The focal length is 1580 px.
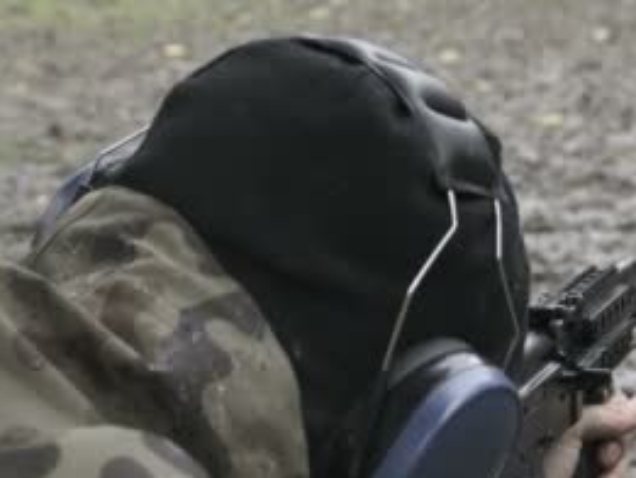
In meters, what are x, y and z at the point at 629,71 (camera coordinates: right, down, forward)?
(1.40, -0.75, 7.11)

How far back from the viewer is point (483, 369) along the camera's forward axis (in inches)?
54.6

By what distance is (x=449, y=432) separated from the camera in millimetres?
1366

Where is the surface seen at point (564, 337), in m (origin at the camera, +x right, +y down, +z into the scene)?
(0.30, 0.12, 1.93)

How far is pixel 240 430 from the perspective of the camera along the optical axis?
4.21ft

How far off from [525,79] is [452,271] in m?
5.64

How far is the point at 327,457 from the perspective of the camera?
1.42 meters

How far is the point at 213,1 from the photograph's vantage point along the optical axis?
368 inches

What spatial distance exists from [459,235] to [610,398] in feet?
2.16

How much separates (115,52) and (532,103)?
218 cm

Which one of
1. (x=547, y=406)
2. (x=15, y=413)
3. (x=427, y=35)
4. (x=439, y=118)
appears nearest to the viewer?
(x=15, y=413)

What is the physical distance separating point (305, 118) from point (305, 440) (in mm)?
286

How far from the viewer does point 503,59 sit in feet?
24.6

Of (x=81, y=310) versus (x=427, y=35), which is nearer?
(x=81, y=310)

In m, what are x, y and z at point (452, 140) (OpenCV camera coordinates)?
(0.12, -0.09, 1.44)

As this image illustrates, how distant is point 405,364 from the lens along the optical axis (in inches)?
54.7

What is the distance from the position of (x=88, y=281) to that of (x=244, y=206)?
155 millimetres

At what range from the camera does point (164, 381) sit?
1254mm

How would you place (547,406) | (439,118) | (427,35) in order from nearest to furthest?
(439,118)
(547,406)
(427,35)

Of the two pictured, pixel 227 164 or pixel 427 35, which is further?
pixel 427 35

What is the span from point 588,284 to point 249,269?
74cm

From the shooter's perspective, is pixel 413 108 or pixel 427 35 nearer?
pixel 413 108

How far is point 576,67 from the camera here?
7.28 m
